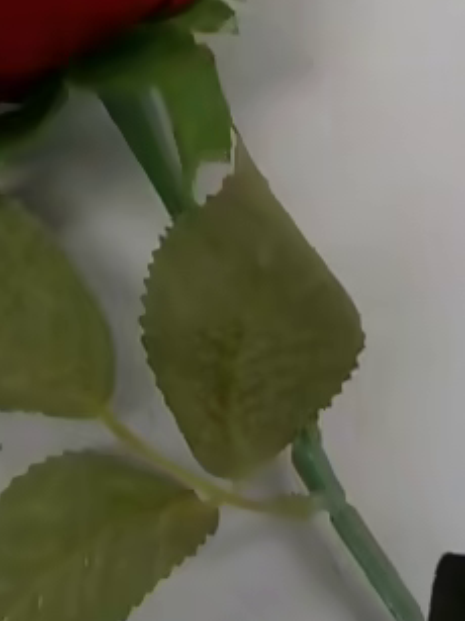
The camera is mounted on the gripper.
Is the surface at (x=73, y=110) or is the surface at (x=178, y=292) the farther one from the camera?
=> The surface at (x=73, y=110)
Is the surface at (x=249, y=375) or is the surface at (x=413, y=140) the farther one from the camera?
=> The surface at (x=413, y=140)
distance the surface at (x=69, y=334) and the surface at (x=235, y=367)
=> ~25 mm
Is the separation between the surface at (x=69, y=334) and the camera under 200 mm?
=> Yes
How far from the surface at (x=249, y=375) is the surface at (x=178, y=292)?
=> ~16 mm
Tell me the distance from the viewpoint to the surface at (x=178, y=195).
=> ~102 mm
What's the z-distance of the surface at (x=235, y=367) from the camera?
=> ~116 mm
